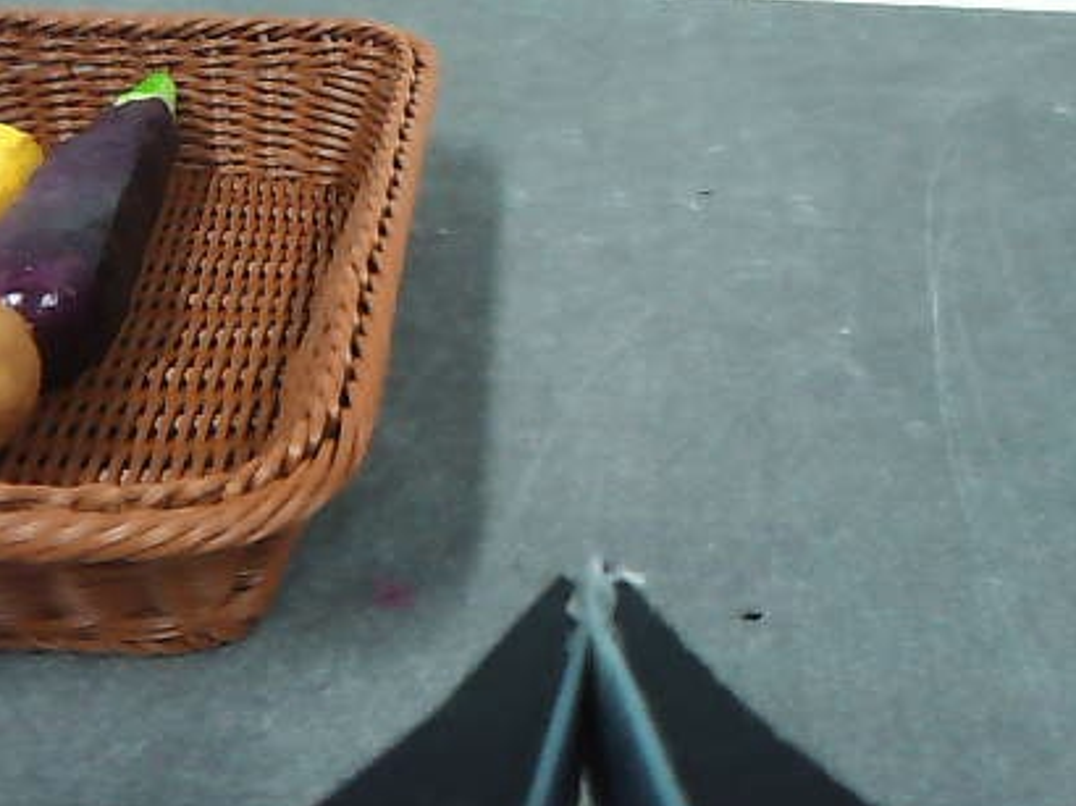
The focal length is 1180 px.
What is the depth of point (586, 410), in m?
0.358
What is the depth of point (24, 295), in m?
0.305
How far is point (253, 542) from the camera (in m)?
0.225
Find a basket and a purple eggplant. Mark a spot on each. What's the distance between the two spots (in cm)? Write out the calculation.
Basket: at (137, 526), depth ≈ 21.7 cm
Purple eggplant: at (61, 255), depth ≈ 32.0 cm
Gap across the image ≈ 8.5 cm
Depth gap = 32.0 − 21.7 = 10.3 cm
Total distance = √(gap across the image² + depth gap²) = √(8.5² + 10.3²) = 13.4 cm
